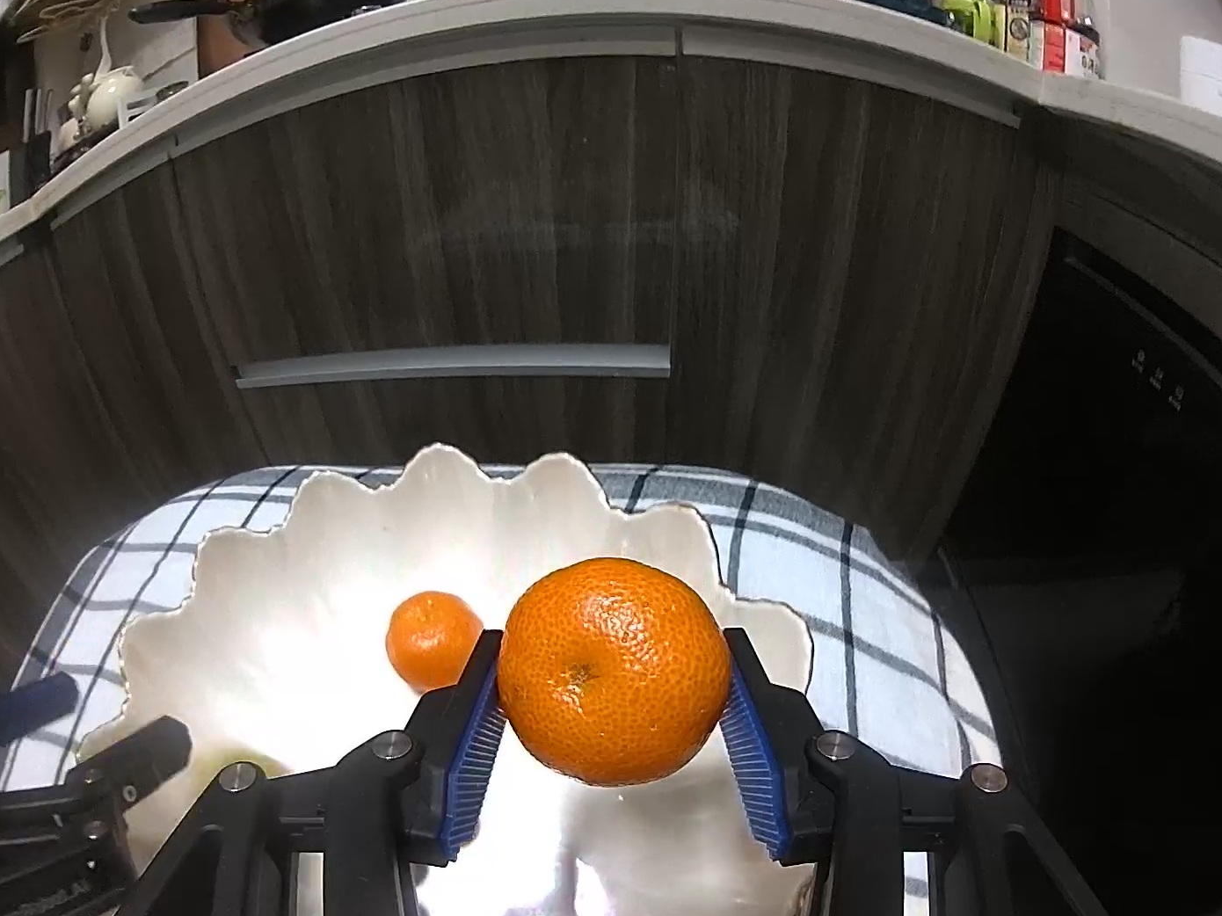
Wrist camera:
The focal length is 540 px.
Input: For someone standing behind the camera and facing the same way, is the small mandarin at [430, 637] to their left or right of the large orange at [615, 661]?
Output: left
Input: Would the small mandarin at [430, 637] need a longer hook than the large orange at [615, 661] to pull it in to the camera?
Output: yes
Input: Turned a quarter turn clockwise, would the small mandarin at [430, 637] sit above the large orange at [615, 661] in the picture?
Output: yes
